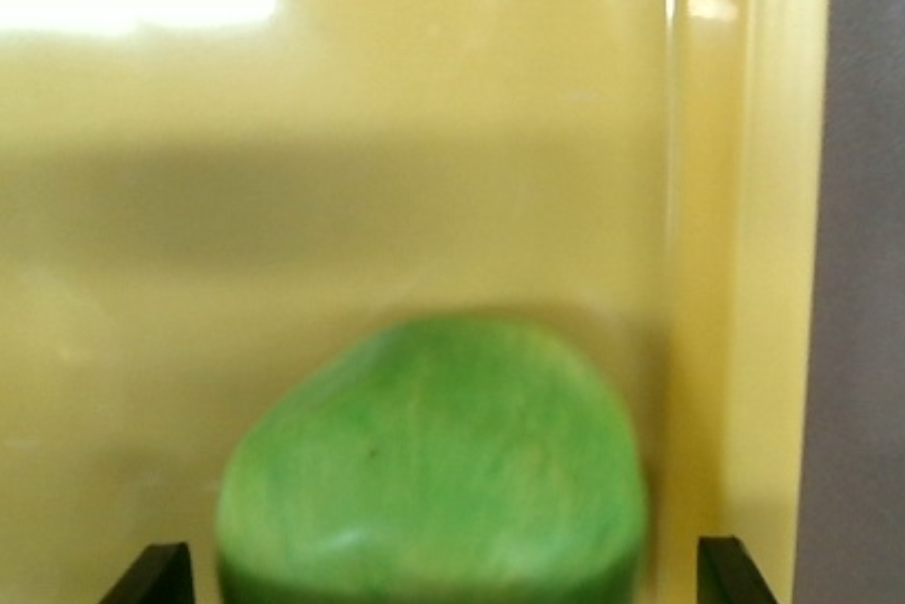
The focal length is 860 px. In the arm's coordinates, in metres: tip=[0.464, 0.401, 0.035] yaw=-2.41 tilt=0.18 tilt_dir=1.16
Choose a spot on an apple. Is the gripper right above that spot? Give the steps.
Apple: at (432, 563)
Going straight down, the gripper lands at: (446, 556)
Offset right in the image: about 0.005 m
Offset up in the image: about 0.017 m
Image right, in the arm's axes = (cos(yaw), sin(yaw)) = (cos(-2.41), sin(-2.41)) = (-0.744, -0.668)
Image up, in the arm's axes = (-sin(yaw), cos(yaw)) = (0.668, -0.744)
Move = offset right * image right + offset up * image up = 0.005 * (-0.744, -0.668) + 0.017 * (0.668, -0.744) = (0.008, -0.016) m
Target = tip + move = (0.464, 0.401) + (0.008, -0.016) = (0.472, 0.385) m
Length of the move = sqrt(0.008^2 + (-0.016)^2) = 0.018 m
Lined up (within 0.02 m)? 0.018 < 0.02, so yes
